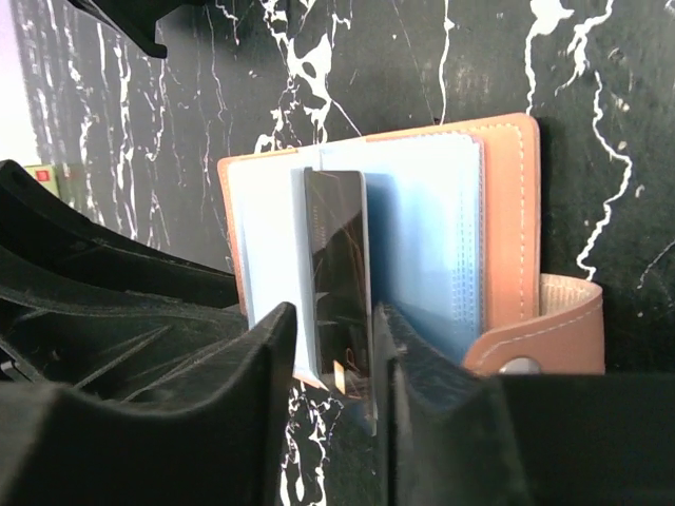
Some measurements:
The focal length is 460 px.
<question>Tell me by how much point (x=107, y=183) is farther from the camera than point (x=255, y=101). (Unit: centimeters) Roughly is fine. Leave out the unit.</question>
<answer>20</answer>
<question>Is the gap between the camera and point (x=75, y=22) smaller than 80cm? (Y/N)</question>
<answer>Y</answer>
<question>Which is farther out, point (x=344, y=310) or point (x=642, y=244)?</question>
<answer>point (x=344, y=310)</answer>
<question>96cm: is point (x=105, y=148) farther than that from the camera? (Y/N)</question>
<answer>N</answer>
